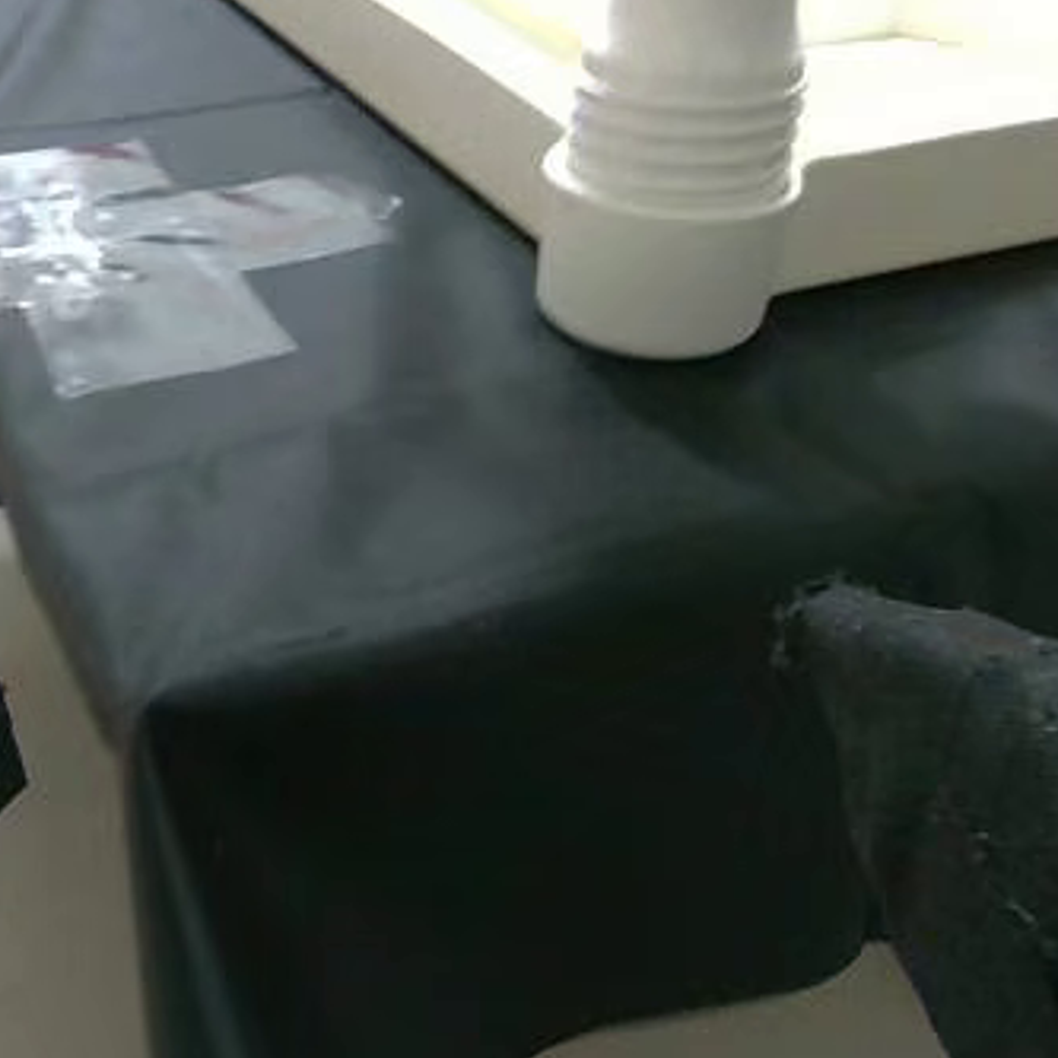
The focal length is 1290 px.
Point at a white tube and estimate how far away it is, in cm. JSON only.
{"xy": [678, 176], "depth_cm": 27.7}
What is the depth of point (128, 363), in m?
0.30
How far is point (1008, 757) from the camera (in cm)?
7.6
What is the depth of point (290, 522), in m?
0.25
